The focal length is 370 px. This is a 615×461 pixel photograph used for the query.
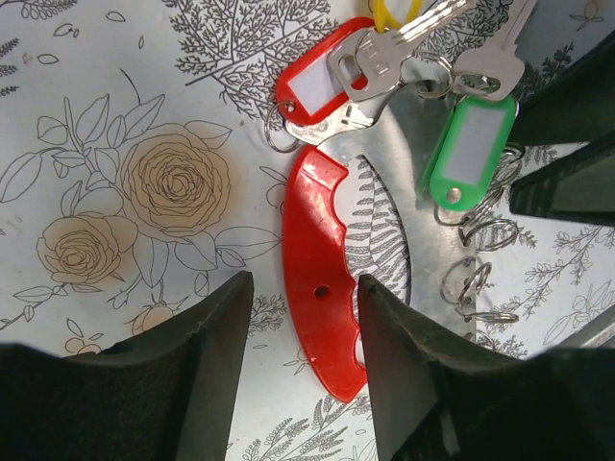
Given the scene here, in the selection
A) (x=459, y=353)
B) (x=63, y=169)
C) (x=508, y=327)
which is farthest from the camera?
(x=508, y=327)

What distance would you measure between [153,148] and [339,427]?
15.4 centimetres

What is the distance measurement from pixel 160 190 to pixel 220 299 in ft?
0.16

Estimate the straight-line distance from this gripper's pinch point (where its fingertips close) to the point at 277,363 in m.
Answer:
0.04

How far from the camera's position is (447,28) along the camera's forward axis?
143 millimetres

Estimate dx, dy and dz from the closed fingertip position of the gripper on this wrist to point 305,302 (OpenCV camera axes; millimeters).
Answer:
(2, 9, 8)

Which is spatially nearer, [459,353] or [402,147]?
[459,353]

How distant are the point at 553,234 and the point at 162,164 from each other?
0.18 metres

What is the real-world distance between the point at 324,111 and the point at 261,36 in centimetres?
3.3

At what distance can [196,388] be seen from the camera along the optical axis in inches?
3.12

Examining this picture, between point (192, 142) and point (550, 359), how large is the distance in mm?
124

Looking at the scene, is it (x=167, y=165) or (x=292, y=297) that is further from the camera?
(x=292, y=297)

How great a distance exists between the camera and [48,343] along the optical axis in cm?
13.9

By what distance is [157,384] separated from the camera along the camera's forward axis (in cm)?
6.0

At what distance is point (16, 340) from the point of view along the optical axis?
136 millimetres

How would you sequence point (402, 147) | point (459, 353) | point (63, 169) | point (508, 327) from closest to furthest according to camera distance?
1. point (459, 353)
2. point (63, 169)
3. point (402, 147)
4. point (508, 327)

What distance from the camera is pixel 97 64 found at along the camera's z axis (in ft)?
0.39

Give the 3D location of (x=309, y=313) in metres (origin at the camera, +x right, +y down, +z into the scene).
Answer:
(0.000, 0.033, 0.159)

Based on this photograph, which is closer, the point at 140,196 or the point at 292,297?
the point at 140,196

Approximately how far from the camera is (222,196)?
140mm

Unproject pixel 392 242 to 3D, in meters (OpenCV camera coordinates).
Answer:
(0.036, 0.003, 0.163)

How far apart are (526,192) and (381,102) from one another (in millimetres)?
62

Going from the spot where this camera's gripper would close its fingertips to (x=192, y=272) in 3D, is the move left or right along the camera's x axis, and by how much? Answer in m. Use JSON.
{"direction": "left", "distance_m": 0.042}

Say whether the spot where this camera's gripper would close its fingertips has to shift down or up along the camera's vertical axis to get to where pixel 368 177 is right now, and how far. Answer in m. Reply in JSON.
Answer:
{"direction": "up", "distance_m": 0.043}

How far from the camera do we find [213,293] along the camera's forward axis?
12.0 cm

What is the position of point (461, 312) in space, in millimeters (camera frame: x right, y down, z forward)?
(75, 38, 183)

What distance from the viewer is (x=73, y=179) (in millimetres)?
126
